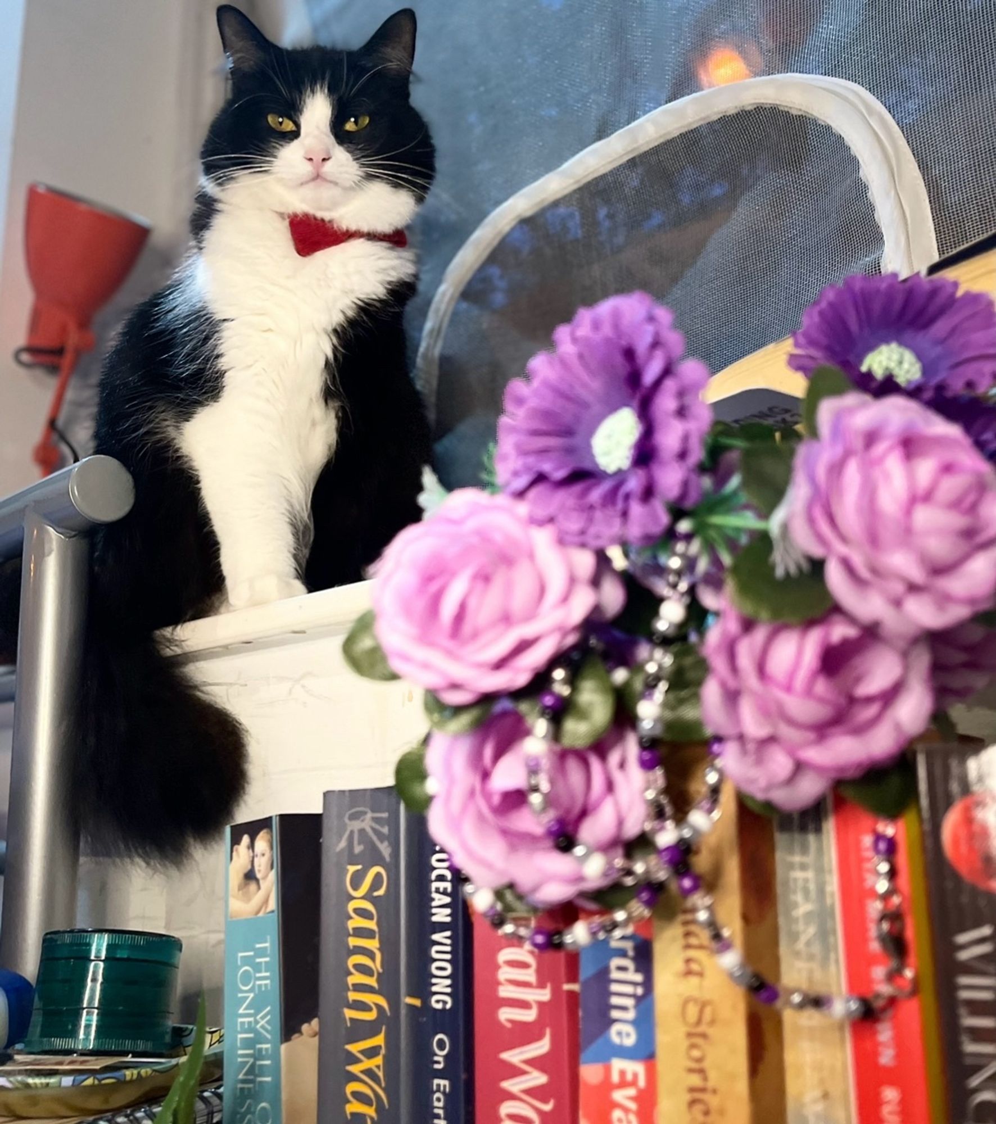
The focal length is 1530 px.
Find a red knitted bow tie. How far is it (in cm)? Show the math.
Location: (330, 235)
Edges: (290, 231), (407, 239)
Size in pixels = sqrt((407 - 290)^2 + (239 - 231)^2) = 117 px
Actual size: about 8.4 cm
Depth = focal length * actual size / size in pixels = 1530 * 8.4 / 117 = 109.8 cm
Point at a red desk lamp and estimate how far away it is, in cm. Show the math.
Location: (71, 286)
Edges: (41, 473), (84, 199)
Size in pixels = sqrt((84 - 41)^2 + (473 - 199)^2) = 277 px
Actual size: about 24.7 cm
Depth = focal length * actual size / size in pixels = 1530 * 24.7 / 277 = 136.4 cm
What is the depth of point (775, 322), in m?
0.947
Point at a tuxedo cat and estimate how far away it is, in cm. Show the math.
Location: (257, 409)
Edges: (136, 847), (399, 11)
Size in pixels = sqrt((399 - 136)^2 + (847 - 11)^2) = 876 px
Actual size: about 61.4 cm
Depth = focal length * actual size / size in pixels = 1530 * 61.4 / 876 = 107.2 cm
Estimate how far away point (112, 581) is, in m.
1.021
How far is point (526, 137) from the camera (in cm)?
119.7
